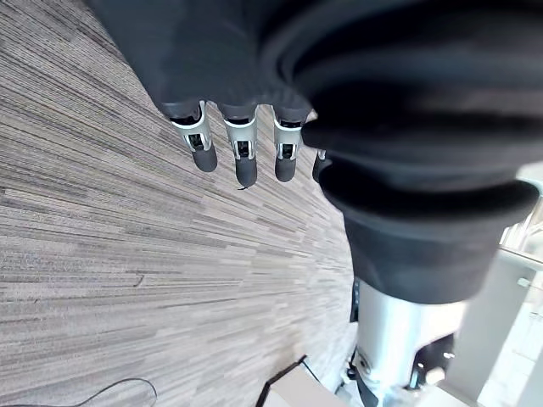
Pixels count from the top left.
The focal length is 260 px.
For point <418, 191> versus point <47, 214>, closer to the camera is point <418, 191>.
In this image, the depth of point <439, 147> is roughly 48 mm.
When point <523, 69> and point <75, 151> are compared by camera distance, the farther is point <75, 151>.
Relative to the camera, point <87, 113> sits at a depth of 519 mm.
The z-distance from the camera to point <366, 271> is 108 mm.
